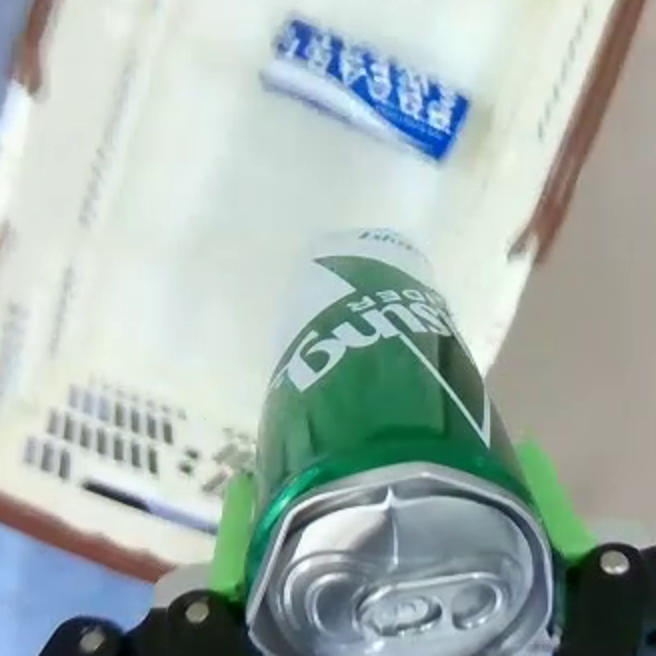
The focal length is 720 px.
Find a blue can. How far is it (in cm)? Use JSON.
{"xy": [371, 89], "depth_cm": 43.6}
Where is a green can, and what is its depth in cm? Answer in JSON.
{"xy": [391, 443], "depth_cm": 11.0}
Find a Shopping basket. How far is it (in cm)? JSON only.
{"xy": [49, 43], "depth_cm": 29.0}
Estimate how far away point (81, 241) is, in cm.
44.5
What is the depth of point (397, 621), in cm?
11.0
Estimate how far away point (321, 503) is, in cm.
10.3
